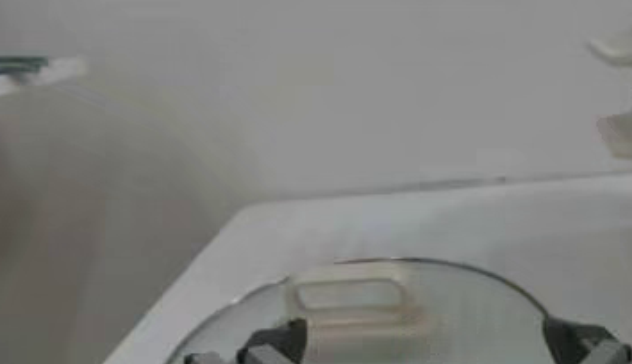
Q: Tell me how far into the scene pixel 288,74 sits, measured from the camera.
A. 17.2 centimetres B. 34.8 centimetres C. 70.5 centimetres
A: C
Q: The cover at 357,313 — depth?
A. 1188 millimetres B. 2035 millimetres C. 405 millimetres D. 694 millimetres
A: C
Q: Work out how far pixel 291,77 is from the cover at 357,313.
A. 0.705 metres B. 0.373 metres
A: B
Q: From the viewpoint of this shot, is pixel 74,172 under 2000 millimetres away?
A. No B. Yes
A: B
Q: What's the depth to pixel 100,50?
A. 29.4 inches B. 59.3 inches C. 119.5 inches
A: A
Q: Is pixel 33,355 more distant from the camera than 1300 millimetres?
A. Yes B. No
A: B
